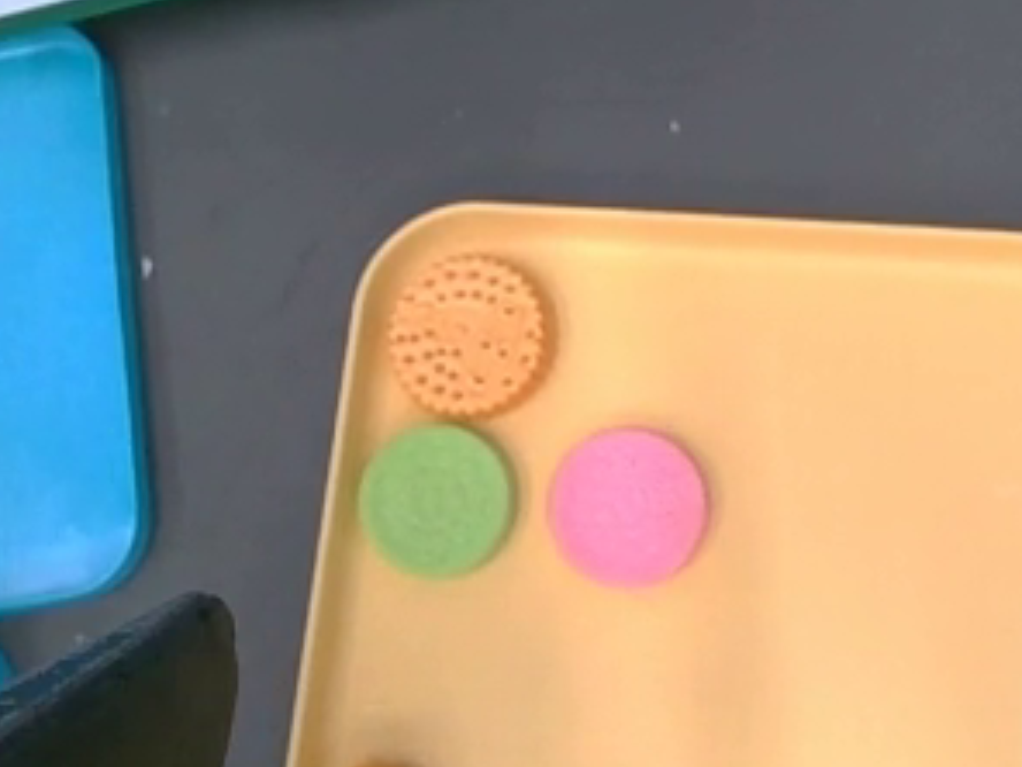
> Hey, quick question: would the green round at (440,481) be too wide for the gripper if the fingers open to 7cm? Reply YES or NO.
NO.
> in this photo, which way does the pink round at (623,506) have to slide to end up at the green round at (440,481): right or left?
left
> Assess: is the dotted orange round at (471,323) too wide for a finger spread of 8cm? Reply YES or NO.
NO.
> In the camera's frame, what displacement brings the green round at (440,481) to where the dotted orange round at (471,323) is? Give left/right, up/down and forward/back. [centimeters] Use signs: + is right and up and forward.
+1, +5, +1
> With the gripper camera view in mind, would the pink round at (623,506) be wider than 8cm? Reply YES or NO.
NO.
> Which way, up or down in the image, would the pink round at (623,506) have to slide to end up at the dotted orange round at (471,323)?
up
